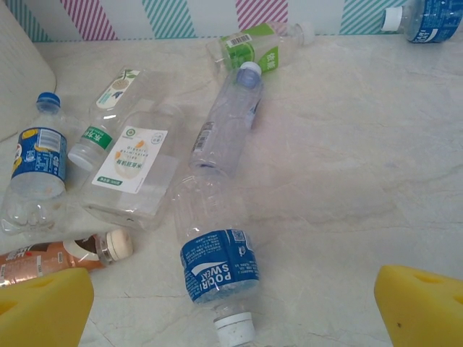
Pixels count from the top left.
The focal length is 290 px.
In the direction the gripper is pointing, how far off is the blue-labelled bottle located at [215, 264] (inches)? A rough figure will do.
4 inches from the fingertips.

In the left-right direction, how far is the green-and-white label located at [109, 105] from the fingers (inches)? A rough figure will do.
About 6 inches left, I think.

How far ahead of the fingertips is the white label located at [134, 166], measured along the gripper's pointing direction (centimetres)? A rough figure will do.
About 22 centimetres.

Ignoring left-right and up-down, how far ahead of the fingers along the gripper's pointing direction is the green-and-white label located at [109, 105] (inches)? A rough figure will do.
Around 12 inches to go.

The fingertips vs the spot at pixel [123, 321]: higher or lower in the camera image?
The fingertips are higher in the camera image.

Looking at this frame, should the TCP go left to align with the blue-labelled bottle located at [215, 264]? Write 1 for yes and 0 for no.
1

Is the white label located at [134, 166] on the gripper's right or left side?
Left for the white label located at [134, 166].

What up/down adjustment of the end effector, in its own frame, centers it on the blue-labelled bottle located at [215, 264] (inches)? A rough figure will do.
It's 4 inches down.

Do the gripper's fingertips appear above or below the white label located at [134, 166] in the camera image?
In the camera image, the gripper's fingertips are below the white label located at [134, 166].

